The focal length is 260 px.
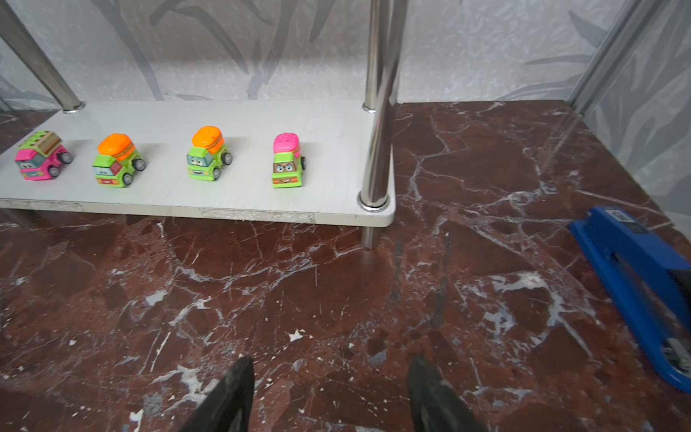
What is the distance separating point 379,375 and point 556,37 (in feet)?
1.781

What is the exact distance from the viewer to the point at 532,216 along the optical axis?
32.3 centimetres

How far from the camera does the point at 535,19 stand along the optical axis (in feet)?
1.404

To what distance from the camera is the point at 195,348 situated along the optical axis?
231mm

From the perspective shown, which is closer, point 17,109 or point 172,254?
point 172,254

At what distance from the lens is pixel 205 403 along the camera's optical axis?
6.8cm

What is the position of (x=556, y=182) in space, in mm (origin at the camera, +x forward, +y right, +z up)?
(357, 270, 40)

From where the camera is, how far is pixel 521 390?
8.50 inches

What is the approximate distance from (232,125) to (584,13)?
0.540 metres

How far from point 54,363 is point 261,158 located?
0.880 feet

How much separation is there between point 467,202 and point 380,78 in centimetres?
22.2

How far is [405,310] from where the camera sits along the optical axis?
25.4cm

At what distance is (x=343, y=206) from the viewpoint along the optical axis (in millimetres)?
247

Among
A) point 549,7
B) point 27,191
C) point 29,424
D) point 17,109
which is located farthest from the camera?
point 17,109

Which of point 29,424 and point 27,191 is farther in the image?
point 27,191

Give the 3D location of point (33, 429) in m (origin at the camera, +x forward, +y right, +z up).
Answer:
(0.192, -0.256, -0.164)

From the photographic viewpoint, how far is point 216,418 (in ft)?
0.207

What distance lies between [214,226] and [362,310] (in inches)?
8.10

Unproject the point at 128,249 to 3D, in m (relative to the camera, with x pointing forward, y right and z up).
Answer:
(0.297, -0.263, -0.038)

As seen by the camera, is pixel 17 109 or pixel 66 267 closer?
pixel 66 267

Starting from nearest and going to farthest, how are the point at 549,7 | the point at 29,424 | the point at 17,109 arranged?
the point at 29,424, the point at 549,7, the point at 17,109

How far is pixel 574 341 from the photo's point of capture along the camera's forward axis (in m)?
0.239

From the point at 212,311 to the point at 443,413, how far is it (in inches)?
9.75
